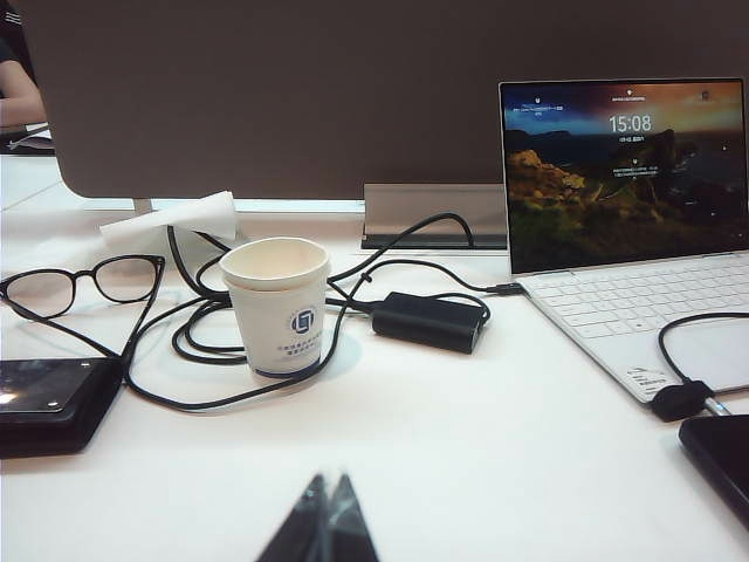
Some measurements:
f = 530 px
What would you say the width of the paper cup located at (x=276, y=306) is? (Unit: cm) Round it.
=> Around 6 cm
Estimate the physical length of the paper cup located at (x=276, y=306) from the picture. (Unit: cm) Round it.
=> Around 10 cm
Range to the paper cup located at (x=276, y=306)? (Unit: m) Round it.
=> Around 0.35 m
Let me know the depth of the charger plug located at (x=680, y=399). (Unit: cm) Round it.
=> Around 36 cm
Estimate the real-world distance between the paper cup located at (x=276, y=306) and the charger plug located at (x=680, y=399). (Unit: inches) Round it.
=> Around 11 in
